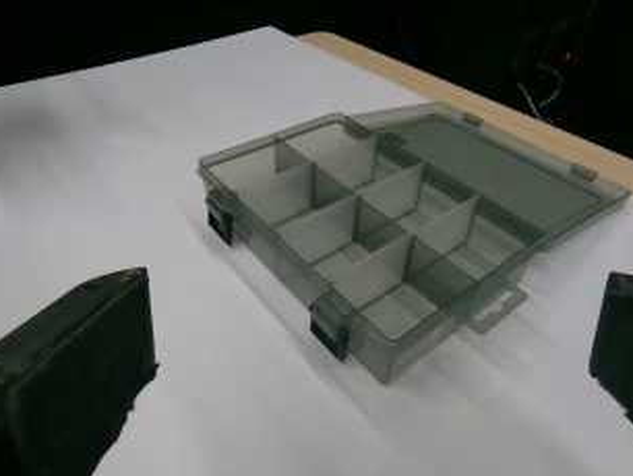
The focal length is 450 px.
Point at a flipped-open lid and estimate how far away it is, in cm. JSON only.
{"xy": [557, 193], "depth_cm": 34.9}
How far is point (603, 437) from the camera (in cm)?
21.4
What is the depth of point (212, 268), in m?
0.296
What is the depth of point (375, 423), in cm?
21.9
